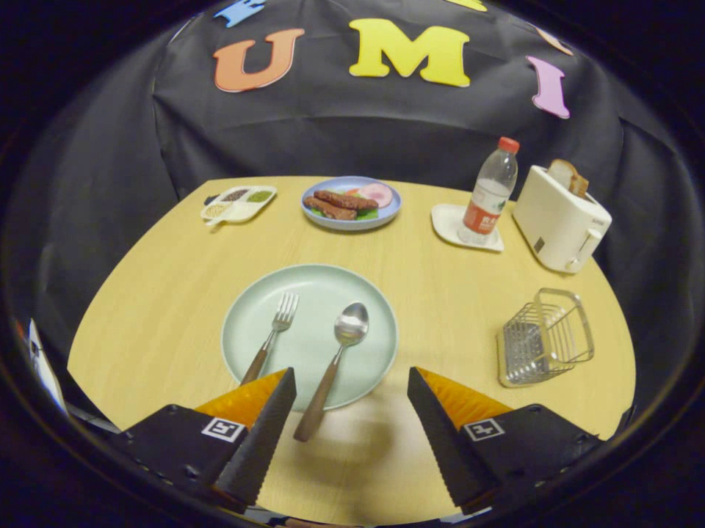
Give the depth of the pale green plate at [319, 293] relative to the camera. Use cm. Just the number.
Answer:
31.7
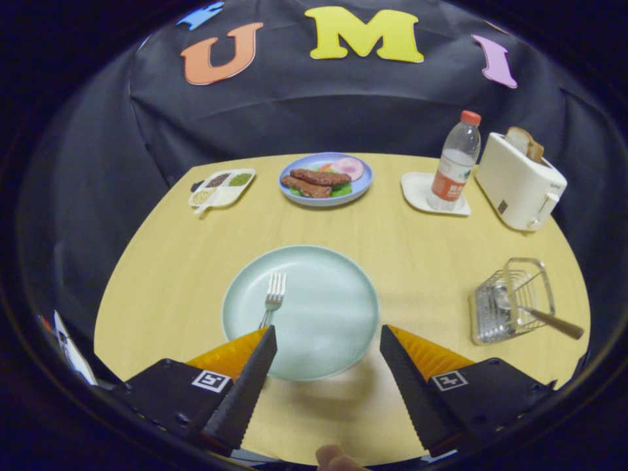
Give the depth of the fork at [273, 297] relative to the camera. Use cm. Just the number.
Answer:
28.3
